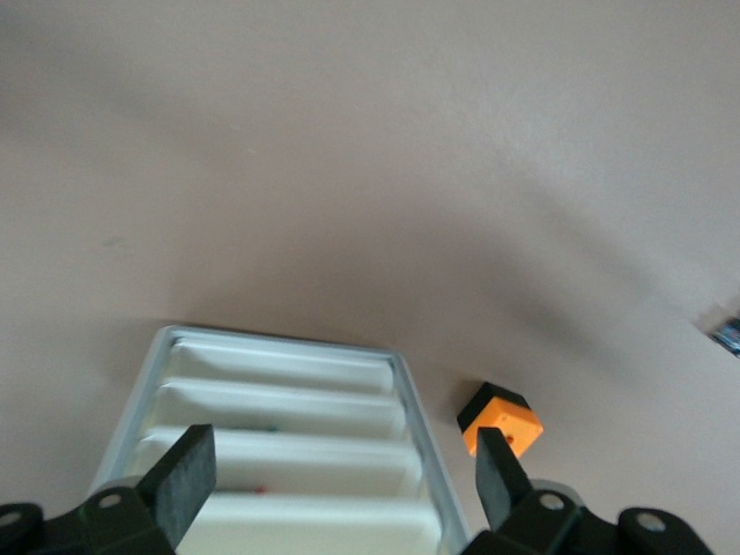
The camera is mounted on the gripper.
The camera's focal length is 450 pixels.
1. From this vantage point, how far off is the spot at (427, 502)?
15.6 inches
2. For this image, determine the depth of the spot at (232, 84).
16.0 inches
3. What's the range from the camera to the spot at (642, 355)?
25.0 inches
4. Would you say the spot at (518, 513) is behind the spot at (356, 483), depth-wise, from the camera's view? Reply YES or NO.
NO
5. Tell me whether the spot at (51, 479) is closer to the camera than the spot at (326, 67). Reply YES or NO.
NO
